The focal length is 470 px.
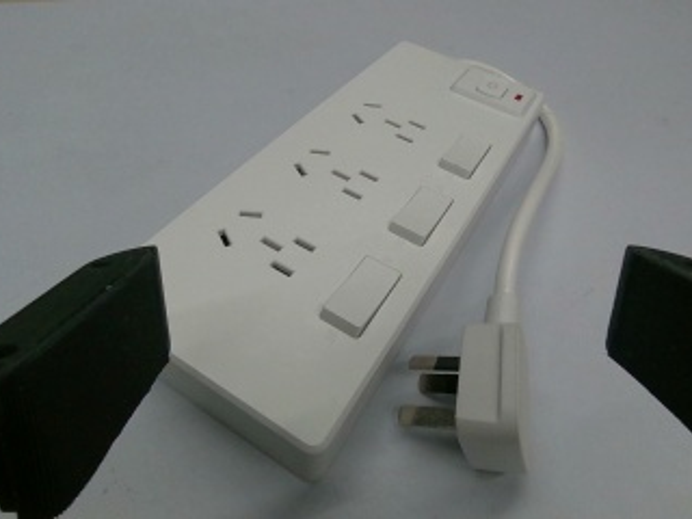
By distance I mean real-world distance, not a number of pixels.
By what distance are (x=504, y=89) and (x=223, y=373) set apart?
19.2 centimetres

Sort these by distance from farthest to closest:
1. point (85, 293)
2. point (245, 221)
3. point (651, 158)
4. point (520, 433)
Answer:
point (651, 158) > point (245, 221) > point (520, 433) > point (85, 293)

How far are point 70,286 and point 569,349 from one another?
0.161 meters

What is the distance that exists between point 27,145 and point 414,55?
0.194 meters

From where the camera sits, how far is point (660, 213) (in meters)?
0.223

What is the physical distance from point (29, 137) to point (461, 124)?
0.655 feet

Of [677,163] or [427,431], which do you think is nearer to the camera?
[427,431]

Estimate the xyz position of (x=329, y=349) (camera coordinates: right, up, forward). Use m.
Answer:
(-0.005, -0.026, 0.136)

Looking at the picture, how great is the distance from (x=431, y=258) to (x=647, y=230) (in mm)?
126

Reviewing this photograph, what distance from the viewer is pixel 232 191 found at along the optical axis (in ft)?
0.569

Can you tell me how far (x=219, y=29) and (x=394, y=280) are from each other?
0.235 metres

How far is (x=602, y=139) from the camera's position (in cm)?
25.8

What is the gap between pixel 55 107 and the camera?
0.770 ft

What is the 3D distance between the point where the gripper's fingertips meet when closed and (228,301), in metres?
0.059

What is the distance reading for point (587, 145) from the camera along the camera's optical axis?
25.3cm

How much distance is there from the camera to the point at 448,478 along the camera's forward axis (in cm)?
13.8

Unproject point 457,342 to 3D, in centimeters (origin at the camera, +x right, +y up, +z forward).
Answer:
(4.0, -3.0, 16.9)

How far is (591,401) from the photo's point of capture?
0.158 m

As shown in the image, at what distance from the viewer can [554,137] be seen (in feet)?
0.792

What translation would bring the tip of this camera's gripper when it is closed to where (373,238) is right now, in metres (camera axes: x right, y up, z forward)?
(-0.003, 0.009, 0.053)

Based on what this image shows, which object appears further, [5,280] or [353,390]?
[5,280]

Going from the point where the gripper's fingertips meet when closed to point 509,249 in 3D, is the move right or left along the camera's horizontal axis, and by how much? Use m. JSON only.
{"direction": "right", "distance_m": 0.047}

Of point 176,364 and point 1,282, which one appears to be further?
point 1,282

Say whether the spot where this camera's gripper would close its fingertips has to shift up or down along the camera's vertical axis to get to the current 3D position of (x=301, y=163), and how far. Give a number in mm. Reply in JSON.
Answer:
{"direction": "up", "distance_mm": 40}

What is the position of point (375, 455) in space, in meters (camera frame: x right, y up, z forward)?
(0.009, -0.059, 0.141)

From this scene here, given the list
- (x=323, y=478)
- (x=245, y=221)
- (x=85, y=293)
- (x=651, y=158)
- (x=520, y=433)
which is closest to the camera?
(x=85, y=293)

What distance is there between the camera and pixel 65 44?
273 mm
